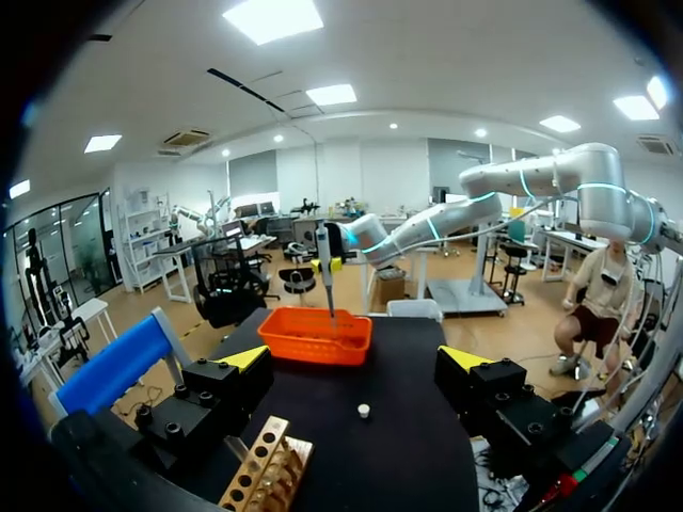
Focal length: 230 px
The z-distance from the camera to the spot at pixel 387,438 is 0.333m.
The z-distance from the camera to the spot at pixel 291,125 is 3.320m.
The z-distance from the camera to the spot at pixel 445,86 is 2.040m.
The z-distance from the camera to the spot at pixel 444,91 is 2.180m.
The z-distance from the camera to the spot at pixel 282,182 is 5.280m.
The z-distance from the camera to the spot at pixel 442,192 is 4.552m.
